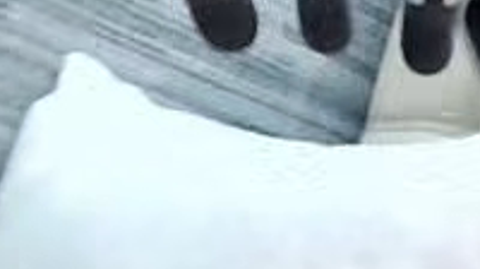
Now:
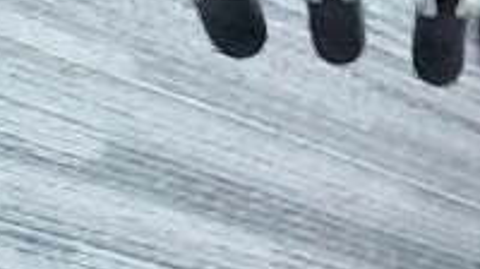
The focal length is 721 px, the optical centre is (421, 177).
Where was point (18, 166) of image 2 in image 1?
out of view
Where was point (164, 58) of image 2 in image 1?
out of view
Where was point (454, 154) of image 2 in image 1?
out of view
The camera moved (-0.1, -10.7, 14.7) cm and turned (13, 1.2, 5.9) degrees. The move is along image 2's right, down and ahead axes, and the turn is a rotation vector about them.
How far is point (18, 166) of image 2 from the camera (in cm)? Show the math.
In image 1: out of view, so can't triangulate
Depth ≈ 45.5 cm
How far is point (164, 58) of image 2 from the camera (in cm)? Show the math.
In image 1: out of view, so can't triangulate
Depth ≈ 50.7 cm
